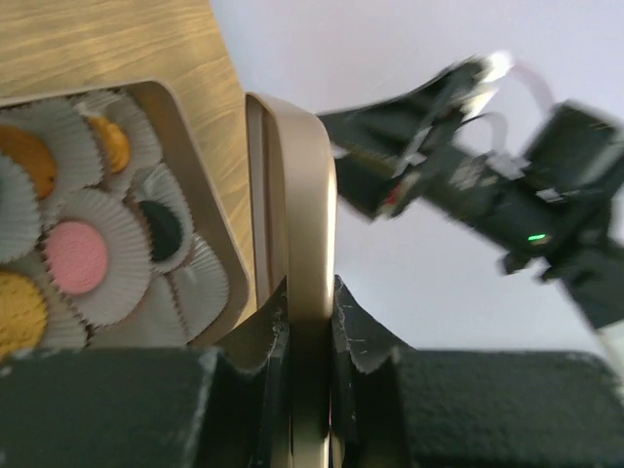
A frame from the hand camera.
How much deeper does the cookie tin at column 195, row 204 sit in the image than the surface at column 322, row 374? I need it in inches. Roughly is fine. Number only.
8
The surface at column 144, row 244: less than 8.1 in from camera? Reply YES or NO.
NO
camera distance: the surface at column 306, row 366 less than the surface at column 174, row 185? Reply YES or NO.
YES
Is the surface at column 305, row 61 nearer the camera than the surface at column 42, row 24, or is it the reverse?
surface at column 42, row 24
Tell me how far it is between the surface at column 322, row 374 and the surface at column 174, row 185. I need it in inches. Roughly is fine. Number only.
10
